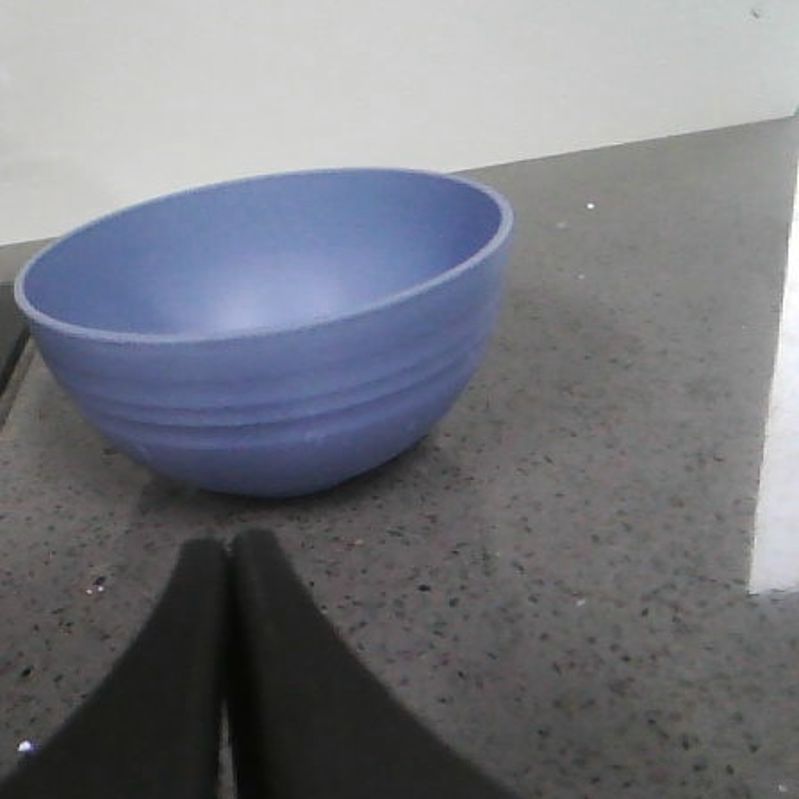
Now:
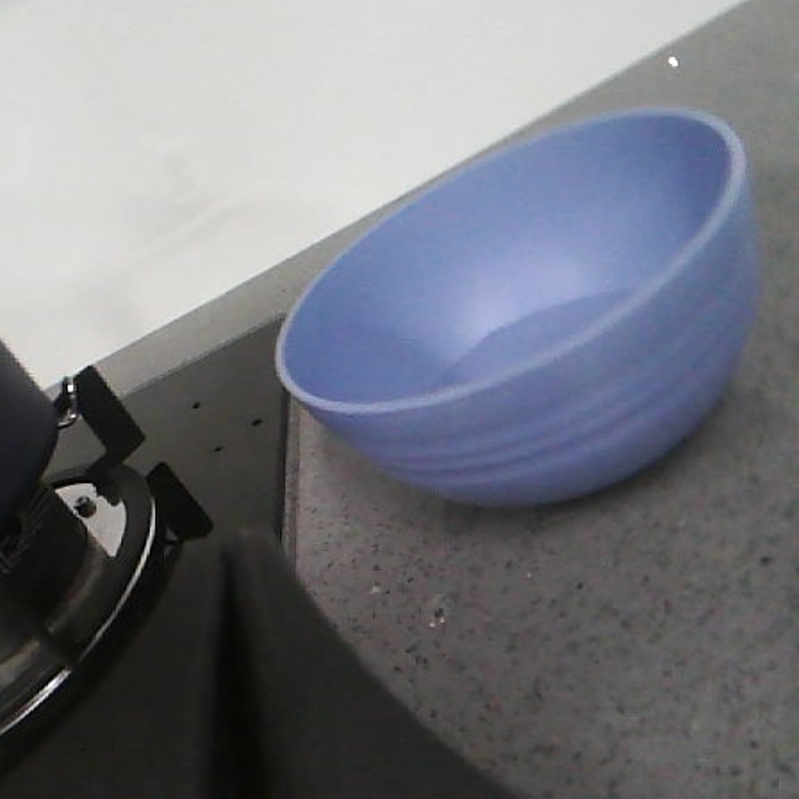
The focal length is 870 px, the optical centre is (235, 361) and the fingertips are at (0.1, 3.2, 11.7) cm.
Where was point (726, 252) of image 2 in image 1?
[473, 293]
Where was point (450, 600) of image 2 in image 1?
[116, 570]
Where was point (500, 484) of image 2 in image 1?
[202, 453]
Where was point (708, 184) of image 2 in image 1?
[473, 243]
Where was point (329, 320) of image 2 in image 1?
[87, 265]
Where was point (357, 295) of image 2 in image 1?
[123, 256]
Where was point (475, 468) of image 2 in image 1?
[183, 427]
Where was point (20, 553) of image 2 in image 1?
out of view
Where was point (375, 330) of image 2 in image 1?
[130, 295]
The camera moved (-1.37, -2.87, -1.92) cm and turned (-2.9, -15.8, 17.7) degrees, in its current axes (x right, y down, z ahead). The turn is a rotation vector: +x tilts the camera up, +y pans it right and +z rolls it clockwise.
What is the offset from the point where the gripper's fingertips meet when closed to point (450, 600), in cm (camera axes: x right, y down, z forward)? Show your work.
Match in image 1: (116, 570)
Lens distortion: small
Without the rotation = (116, 570) rotated by (2.9, 15.8, -17.7) degrees = (416, 515)
Parallax in y = 515 − 600 = -85 px
Pixels from centre = 515 − 361 = 154 px
Depth = (focal length × move down − pixels from centre × move ahead) / parallax = (870 × (-2.87) − 154 × (-1.92)) / (-85) = (-2496.9 − (-295.68)) / (-85) = -2201.22 / (-85) = 25.9 cm
Right of the camera ≈ 6.3 cm
Down from the camera ≈ 7.0 cm
Offset = (right, down, depth) − fingertips = (6.3, 7.0, 25.9) − (0.1, 3.2, 11.7) = (6.2, 3.8, 14.2) cm
Between the fingers? no
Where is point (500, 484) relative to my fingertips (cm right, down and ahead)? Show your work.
Match in image 1: (202, 453)
Lens distortion: small
Without the rotation = (202, 453) rotated by (2.9, 15.8, -17.7) degrees = (466, 379)
Parallax in y = 379 − 484 = -105 px
Pixels from centre = 379 − 361 = 18 px
Depth = (focal length × move down − pixels from centre × move ahead) / parallax = (870 × (-2.87) − 18 × (-1.92)) / (-105) = (-2496.9 − (-34.56)) / (-105) = -2462.34 / (-105) = 23.5 cm
Right of the camera = (x − centre x) × depth / focal length = (500 − 235) × 23.5 / 870 = 7.2 cm
Down from the camera = (y − centre y) × depth / focal length = (484 − 361) × 23.5 / 870 = 3.3 cm
Offset = (right, down, depth) − fingertips = (7.2, 3.3, 23.5) − (0.1, 3.2, 11.7) = (7.1, 0.1, 11.8) cm
Between the fingers? no
